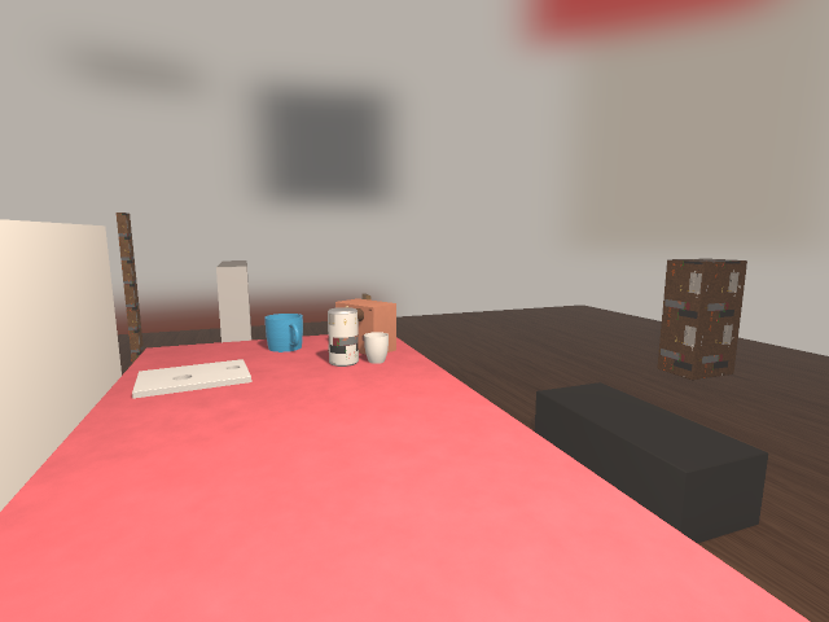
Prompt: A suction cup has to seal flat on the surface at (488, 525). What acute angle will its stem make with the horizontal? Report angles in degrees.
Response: About 90°

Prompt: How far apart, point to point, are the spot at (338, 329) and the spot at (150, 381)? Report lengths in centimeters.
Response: About 36.7 centimetres

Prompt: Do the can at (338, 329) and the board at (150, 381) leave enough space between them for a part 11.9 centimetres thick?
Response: Yes

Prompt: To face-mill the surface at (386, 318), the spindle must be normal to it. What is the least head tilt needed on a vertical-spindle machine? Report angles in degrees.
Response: About 90°

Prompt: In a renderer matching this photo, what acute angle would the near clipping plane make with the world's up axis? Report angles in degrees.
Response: About 10°

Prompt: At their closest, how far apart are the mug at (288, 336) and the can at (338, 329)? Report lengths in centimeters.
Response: About 10.2 centimetres

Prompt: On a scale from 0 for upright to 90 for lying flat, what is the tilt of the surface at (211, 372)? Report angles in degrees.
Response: About 90°

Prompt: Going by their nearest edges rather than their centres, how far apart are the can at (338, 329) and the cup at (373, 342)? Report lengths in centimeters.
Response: About 1.4 centimetres

